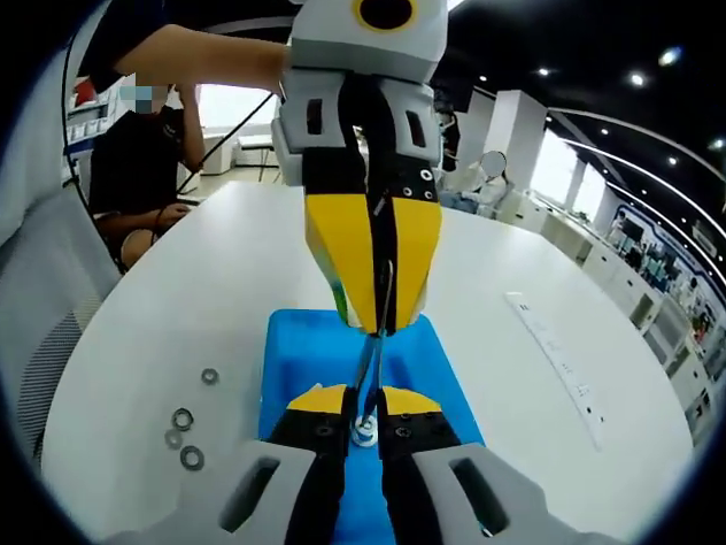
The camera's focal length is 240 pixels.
In this image, the depth of the small silver metal washer at column 364, row 434 is roughly six inches.
Relative to the camera, point column 337, row 365 sits at a depth of eight inches.
As far as I can tell, point column 184, row 243 is twelve inches from the camera.
From where the picture was taken, point column 326, row 304 is about ten inches away.
